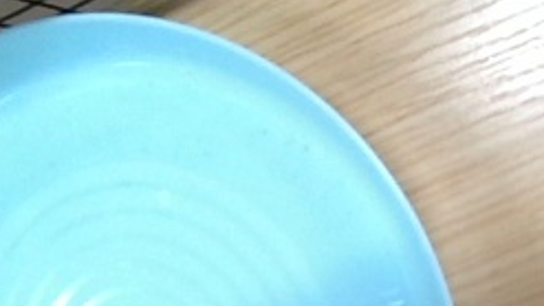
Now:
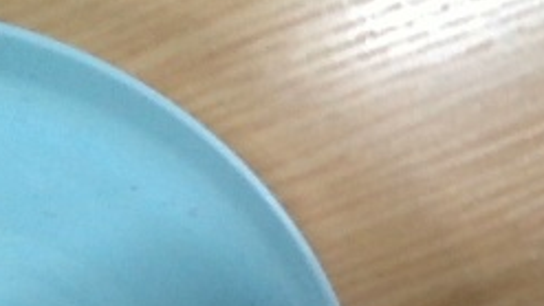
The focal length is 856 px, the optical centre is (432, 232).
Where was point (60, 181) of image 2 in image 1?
[289, 284]
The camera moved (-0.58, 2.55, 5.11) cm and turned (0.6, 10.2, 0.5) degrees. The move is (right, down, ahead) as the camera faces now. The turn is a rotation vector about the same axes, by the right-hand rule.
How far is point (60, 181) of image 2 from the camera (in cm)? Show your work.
In image 1: (289, 284)
Lens distortion: small
Without the rotation = (289, 284) rotated by (-0.6, -10.2, -0.5) degrees = (126, 298)
Disparity in y = 298 - 181 = 117 px
Pixels from centre = 298 - 232 = 66 px
Depth = (focal length × move down - pixels from centre × move ahead) / disparity = (856 × 2.55 - 66 × 5.11) / 117 = (2182.8 - 337.26) / 117 = 1845.54 / 117 = 15.8 cm
